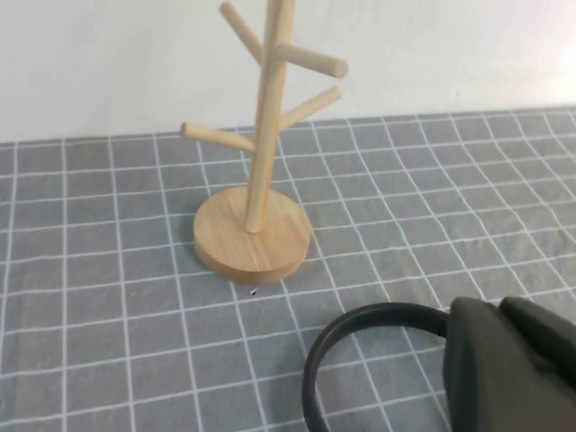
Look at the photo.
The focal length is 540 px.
depth of the headband seen at <360, 316>
Tell me briefly. Answer: Roughly 48.7 cm from the viewpoint.
Range to the stand seen at <263, 134>? Answer in a sentence. Answer: The depth is 45.8 cm.
Tell me which of pixel <46, 140> and pixel <91, 417> is more distant from the lens. Answer in a sentence. Answer: The more distant is pixel <46, 140>.
What's the distance to pixel <94, 344> from the camera position? Tell me briefly. Answer: 45.3 cm, roughly.
